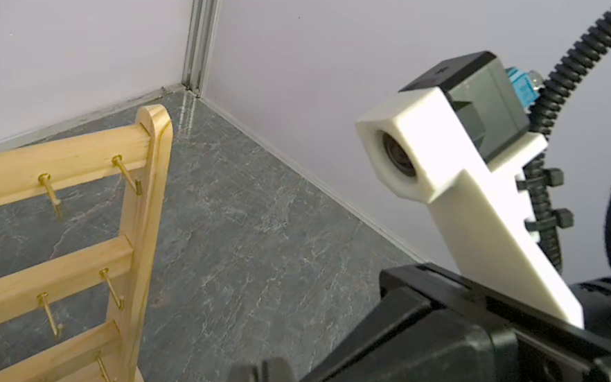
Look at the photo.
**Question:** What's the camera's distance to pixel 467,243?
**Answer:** ~6.8 in

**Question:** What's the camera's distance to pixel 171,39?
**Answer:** ~31.4 in

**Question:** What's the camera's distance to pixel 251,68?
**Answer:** ~31.8 in

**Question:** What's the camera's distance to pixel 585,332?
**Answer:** ~6.2 in

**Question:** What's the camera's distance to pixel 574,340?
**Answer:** ~6.1 in

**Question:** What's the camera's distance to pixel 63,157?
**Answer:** ~9.3 in

